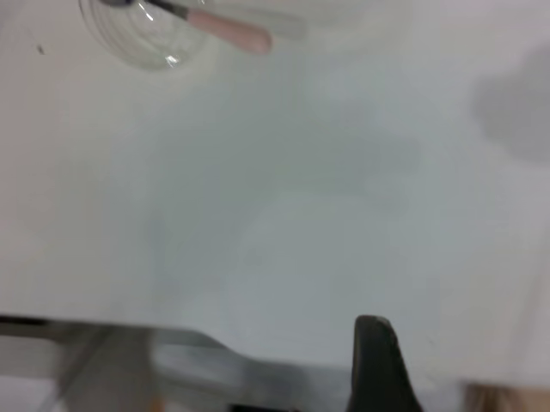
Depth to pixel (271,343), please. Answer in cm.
about 41.4 cm
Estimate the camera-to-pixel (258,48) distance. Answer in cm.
about 27.4 cm
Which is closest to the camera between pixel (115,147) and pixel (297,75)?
pixel (297,75)
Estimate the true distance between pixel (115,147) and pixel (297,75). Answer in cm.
about 15.7 cm
